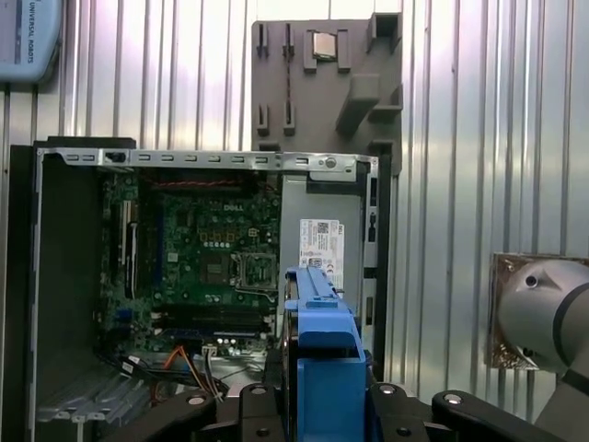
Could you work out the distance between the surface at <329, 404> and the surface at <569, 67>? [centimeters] 61.3 centimeters.
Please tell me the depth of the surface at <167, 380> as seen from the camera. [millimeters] 442 millimeters.
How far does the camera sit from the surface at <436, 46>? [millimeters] 510 millimeters.
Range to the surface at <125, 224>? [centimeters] 48.6 centimeters.
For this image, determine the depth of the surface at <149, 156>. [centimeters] 34.1 centimeters.
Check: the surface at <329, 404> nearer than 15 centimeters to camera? Yep.
